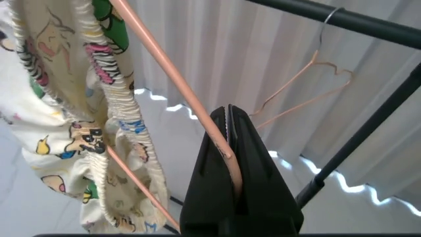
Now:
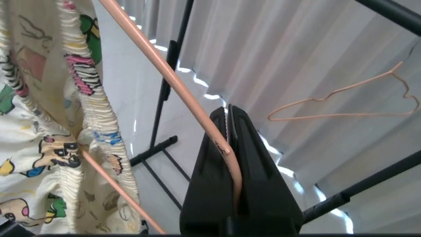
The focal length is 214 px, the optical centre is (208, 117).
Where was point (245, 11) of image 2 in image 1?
[171, 21]
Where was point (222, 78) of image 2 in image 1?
[177, 88]
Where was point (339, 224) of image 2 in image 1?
[332, 185]
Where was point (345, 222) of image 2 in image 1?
[336, 181]
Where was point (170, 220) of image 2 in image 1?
out of view
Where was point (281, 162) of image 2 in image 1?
hidden
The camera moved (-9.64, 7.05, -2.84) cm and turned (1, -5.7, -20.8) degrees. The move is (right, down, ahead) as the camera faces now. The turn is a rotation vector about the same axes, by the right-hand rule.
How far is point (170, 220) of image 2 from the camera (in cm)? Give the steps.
In image 1: out of view, so can't triangulate
Depth ≈ 107.9 cm
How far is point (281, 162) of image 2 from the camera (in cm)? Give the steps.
In image 1: hidden, so can't triangulate
Depth ≈ 136.5 cm
